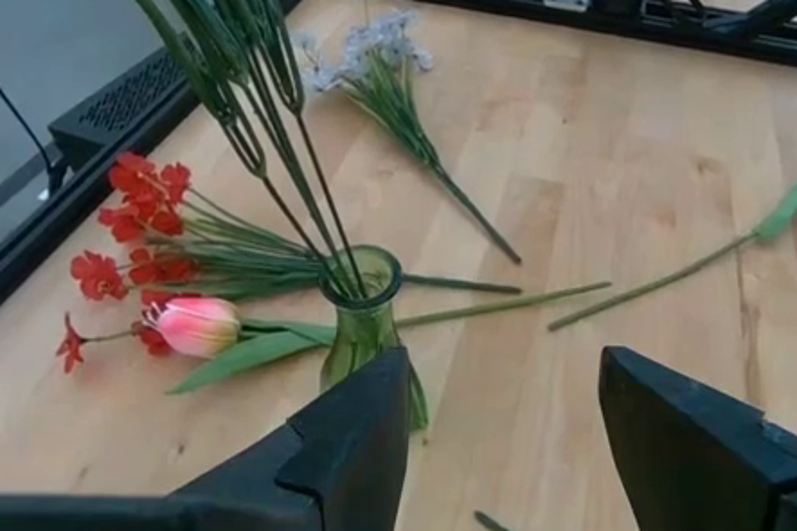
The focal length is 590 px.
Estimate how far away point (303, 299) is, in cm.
40.1
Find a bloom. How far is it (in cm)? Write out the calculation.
Pixel: (92, 267)
Endpoints: (83, 252), (108, 294)
Span in the image = √((108 − 83)² + (294 − 252)²) = 49 px
Physical span ≈ 3.2 cm
Depth = focal length × physical span / span in the image = 590 × 3.2 / 49 = 38.5 cm
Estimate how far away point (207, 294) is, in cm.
39.2
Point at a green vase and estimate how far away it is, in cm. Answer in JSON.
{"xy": [364, 330], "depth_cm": 26.9}
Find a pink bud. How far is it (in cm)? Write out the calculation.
Pixel: (197, 323)
Endpoints: (153, 327), (240, 327)
Span in the image = 240 − 153 = 87 px
Physical span ≈ 5.0 cm
Depth = focal length × physical span / span in the image = 590 × 5.0 / 87 = 33.9 cm
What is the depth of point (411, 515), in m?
0.312
